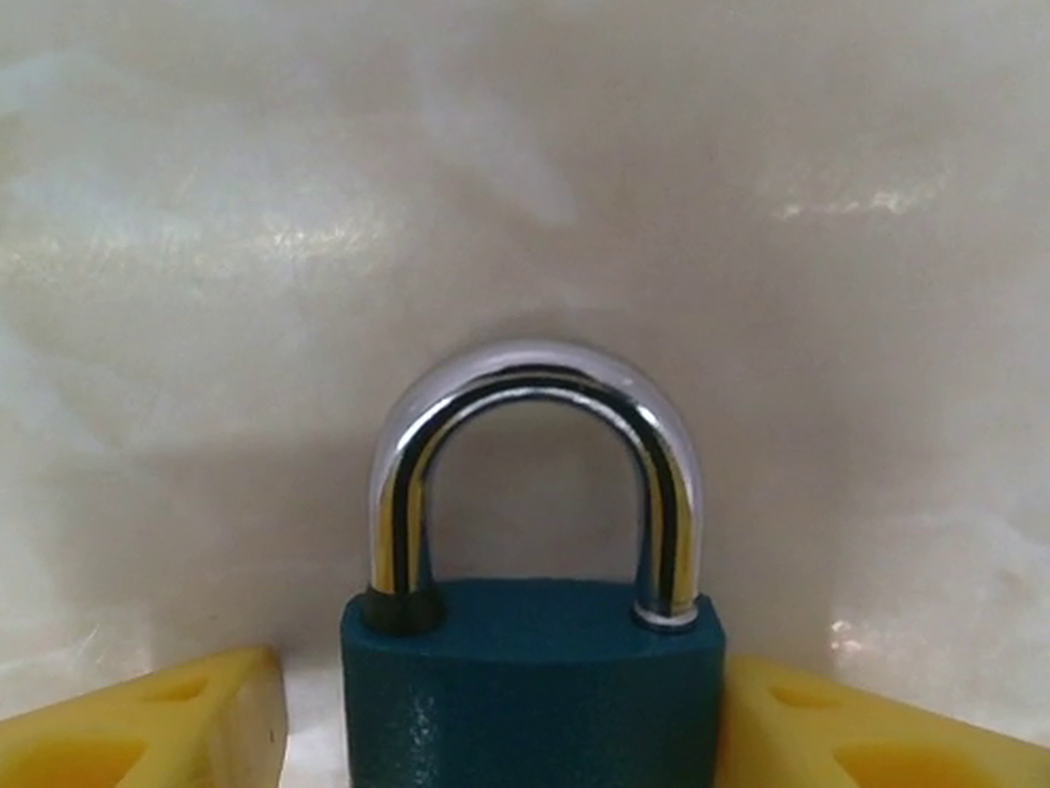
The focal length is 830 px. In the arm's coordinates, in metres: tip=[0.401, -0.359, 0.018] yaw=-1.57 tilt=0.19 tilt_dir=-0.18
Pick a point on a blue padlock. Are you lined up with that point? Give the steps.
Blue padlock: pixel (531, 763)
Where the gripper would land: (489, 692)
Offset right in the image ≈ 0.004 m
Offset up in the image ≈ 0.003 m
Image right, in the arm's axes = (cos(yaw), sin(yaw)) = (cos(-1.57), sin(-1.57)) = (0.001, -1.000)
Image up, in the arm's axes = (-sin(yaw), cos(yaw)) = (1.000, 0.001)
Move = offset right * image right + offset up * image up = 0.004 * (0.001, -1.000) + 0.003 * (1.000, 0.001) = (0.003, -0.004) m
New position = tip + move = (0.401, -0.359) + (0.003, -0.004) = (0.404, -0.363) m
Distance to move = sqrt(0.003^2 + (-0.004)^2) = 0.005 m
Lined up (within 0.02 m)? 0.005 < 0.02, so yes
